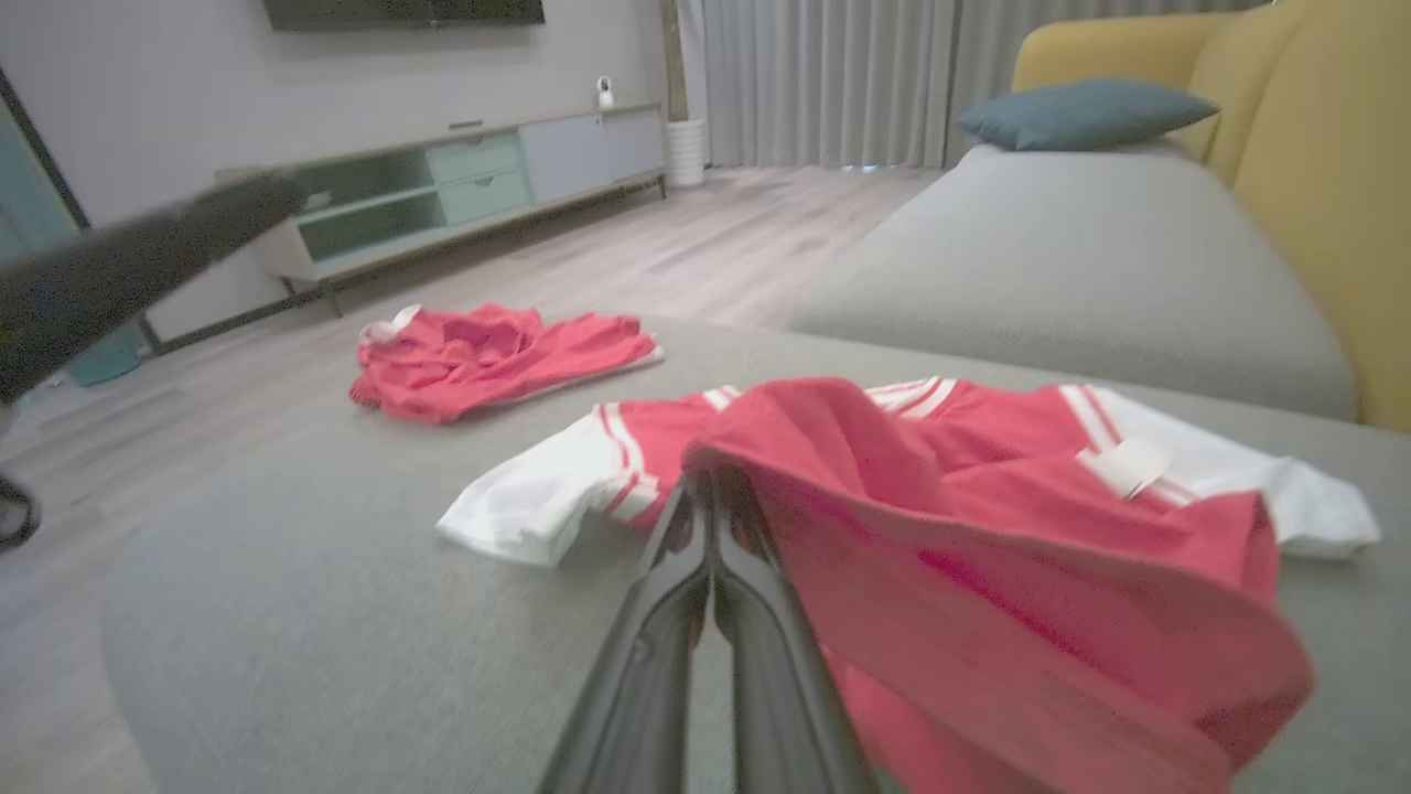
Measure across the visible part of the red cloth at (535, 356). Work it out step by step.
Real size ≈ 23.6 cm
Edge pixels: (364, 371), (656, 347)
Size in the image = sqrt((656 - 364)^2 + (371 - 347)^2) = 293 px
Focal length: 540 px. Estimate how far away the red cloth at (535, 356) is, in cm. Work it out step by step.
Distance = focal length * real size / size in the image = 540 * 23.6 / 293 = 43.5 cm
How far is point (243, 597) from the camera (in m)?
0.297
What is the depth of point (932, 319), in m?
0.589
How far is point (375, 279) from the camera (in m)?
2.227
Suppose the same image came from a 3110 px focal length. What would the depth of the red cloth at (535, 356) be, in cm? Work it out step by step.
Distance = focal length * real size / size in the image = 3110 * 23.6 / 293 = 250.5 cm
